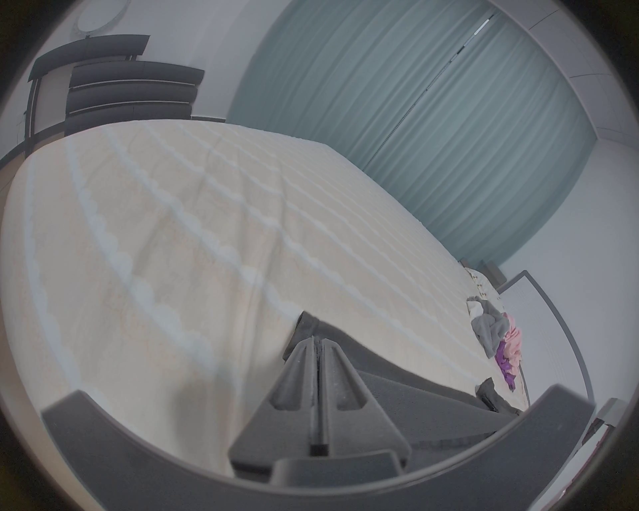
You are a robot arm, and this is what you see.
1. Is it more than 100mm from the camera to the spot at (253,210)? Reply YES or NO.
YES
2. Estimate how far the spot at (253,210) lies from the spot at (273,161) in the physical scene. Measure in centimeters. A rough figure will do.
22cm
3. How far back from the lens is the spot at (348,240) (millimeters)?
301mm
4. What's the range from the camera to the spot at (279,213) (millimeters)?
239mm
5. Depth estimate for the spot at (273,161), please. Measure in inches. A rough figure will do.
14in
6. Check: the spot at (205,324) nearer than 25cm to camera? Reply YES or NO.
YES
